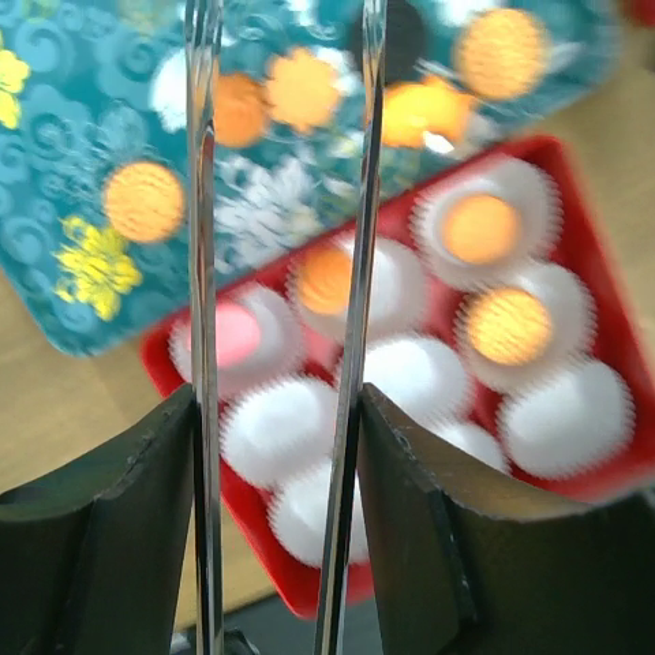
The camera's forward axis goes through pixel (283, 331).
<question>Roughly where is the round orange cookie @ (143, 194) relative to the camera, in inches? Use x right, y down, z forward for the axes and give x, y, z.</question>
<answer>-3.3, -3.2, 12.5</answer>
